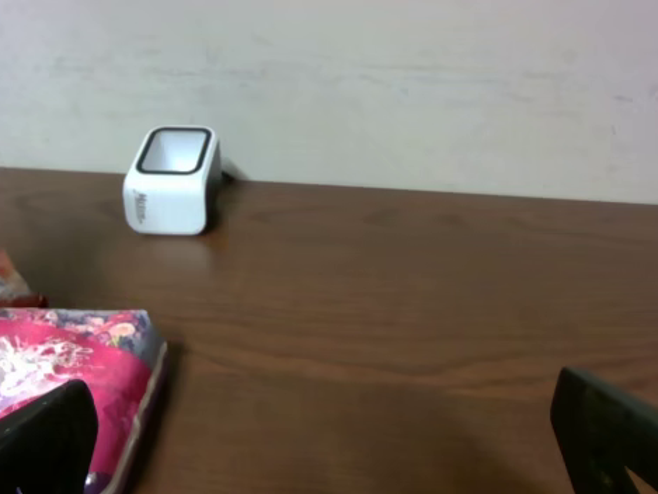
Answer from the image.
Question: As the picture shows it, must the scanner located at <167, 180> be moved right or left so that it lines up with the unmoving gripper?
Answer: Right.

Question: If the gripper picked up the scanner located at <167, 180>, would it bring it closer to the camera or farther from the camera to place it at the red-and-purple packet located at <11, 368>?
Answer: Closer.

Question: What lateral direction should the gripper take to retreat from the red-and-purple packet located at <11, 368>?
Answer: Right.

Question: Down or up in the picture: which way must the red-and-purple packet located at <11, 368> go to end up at the scanner located at <167, 180>?
Answer: Up.

